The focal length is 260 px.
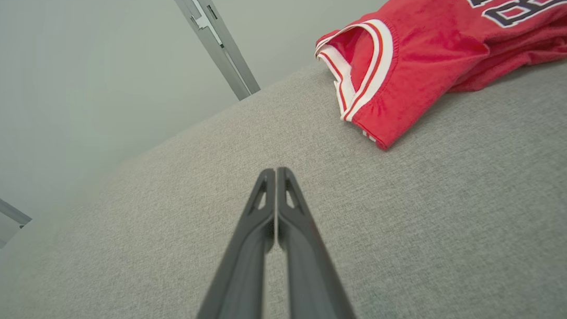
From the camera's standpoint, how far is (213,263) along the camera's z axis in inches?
8.50

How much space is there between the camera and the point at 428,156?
0.206m

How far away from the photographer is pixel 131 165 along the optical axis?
1.512 feet

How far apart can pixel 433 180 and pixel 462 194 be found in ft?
0.064

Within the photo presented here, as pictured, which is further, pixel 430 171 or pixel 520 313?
pixel 430 171

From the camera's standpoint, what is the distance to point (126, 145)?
2.635 feet

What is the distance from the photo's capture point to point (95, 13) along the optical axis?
0.579 m

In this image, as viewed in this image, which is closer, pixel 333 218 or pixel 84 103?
pixel 333 218

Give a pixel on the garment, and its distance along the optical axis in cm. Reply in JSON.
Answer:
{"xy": [434, 45], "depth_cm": 22.8}

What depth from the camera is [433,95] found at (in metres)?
0.213

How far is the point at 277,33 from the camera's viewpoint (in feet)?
2.222

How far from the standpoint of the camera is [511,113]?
0.662 ft

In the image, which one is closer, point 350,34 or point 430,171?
point 430,171

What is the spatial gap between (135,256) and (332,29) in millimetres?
683

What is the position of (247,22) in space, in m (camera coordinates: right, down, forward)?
(-0.094, -0.353, 0.650)

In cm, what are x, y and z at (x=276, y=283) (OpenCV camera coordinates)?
(-0.5, 8.9, 18.5)

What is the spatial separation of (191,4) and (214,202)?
564mm

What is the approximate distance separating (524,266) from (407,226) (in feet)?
0.198
